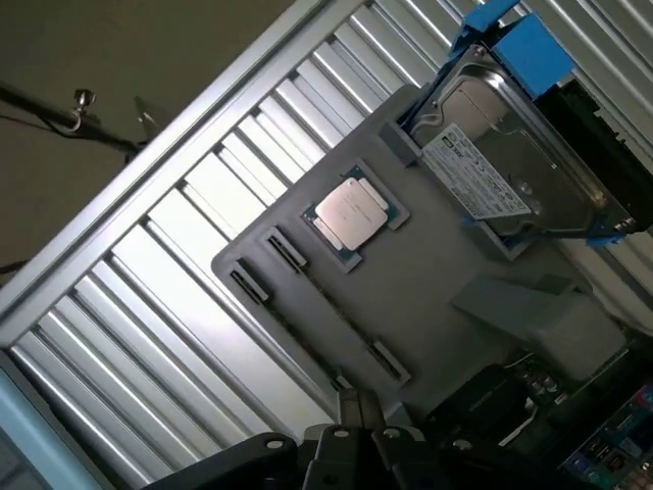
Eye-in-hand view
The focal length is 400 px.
1. To bring the camera into contact with one of the hard drive at 517,178 or the square silver processor at 352,214, which needs more travel?
A: the hard drive
B: the square silver processor
B: the square silver processor
2. To approach the hard drive at 517,178 from the side away from the square silver processor at 352,214, do I come in from the right or left, in the camera view?
A: right
B: left
A: right
3. Does the hard drive at 517,178 fall short of being as far from the camera as the square silver processor at 352,214?
A: no
B: yes
B: yes
4. From the camera, which is not to the right of the other, the hard drive at 517,178 or the square silver processor at 352,214?
A: the square silver processor
B: the hard drive
A: the square silver processor
